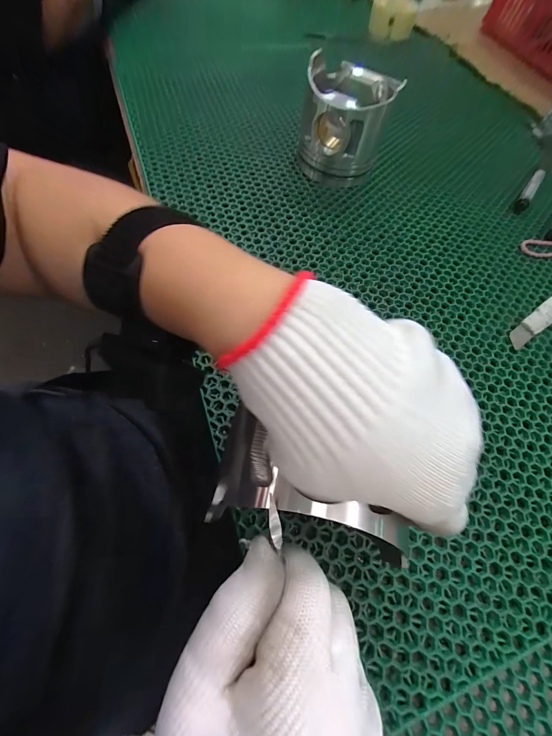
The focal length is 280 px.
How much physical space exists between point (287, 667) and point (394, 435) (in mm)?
86

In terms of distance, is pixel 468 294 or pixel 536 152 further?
pixel 536 152

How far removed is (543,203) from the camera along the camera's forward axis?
393 mm

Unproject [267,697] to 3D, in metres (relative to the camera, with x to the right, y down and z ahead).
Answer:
(-0.003, 0.107, 0.090)

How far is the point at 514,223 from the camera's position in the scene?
1.244ft

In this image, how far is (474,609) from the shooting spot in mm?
201

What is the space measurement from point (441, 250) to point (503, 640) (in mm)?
377

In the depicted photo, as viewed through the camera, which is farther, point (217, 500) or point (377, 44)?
point (377, 44)

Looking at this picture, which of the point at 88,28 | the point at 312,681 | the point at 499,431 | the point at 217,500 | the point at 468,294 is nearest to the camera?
the point at 312,681

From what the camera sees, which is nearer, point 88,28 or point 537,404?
point 537,404

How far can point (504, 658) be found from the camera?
19.1cm

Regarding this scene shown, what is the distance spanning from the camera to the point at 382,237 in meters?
0.35

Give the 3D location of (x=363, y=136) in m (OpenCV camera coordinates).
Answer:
(0.104, -0.278, 0.333)

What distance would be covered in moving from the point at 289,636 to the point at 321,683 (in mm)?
16

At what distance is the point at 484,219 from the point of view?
379 mm

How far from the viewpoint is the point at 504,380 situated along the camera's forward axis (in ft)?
0.92

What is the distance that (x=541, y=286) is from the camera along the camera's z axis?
0.34 meters

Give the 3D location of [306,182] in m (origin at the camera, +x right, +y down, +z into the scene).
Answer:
(0.043, -0.259, 0.388)

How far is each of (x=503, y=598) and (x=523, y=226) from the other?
434 mm

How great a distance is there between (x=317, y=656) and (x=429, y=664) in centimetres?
16.1

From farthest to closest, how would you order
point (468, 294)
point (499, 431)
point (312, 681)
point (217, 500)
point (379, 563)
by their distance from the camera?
point (468, 294), point (499, 431), point (379, 563), point (217, 500), point (312, 681)

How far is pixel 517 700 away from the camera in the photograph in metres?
0.18

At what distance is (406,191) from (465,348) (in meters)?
0.25
